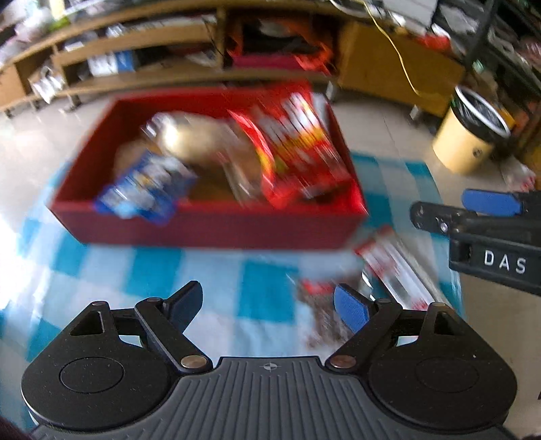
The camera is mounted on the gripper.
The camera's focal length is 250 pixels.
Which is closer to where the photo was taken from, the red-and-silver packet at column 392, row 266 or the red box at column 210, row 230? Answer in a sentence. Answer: The red-and-silver packet at column 392, row 266 and the red box at column 210, row 230 differ in depth, and the closer of them is the red box.
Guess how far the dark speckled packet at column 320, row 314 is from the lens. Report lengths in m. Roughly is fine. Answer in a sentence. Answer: The distance from the camera to the dark speckled packet at column 320, row 314 is 0.21 m.
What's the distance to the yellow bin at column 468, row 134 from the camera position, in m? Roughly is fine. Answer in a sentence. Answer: Along the camera's viewing axis, the yellow bin at column 468, row 134 is 0.62 m out.
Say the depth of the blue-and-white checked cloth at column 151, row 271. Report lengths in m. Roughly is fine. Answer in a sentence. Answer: From the viewpoint of this photo, the blue-and-white checked cloth at column 151, row 271 is 0.22 m away.
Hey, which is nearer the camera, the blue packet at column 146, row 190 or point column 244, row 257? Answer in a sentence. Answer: Out of the blue packet at column 146, row 190 and point column 244, row 257, closest to the camera is the blue packet at column 146, row 190.
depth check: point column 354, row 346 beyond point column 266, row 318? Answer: nope
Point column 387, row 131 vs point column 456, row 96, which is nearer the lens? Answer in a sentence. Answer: Of point column 387, row 131 and point column 456, row 96, the shallower in depth is point column 456, row 96.
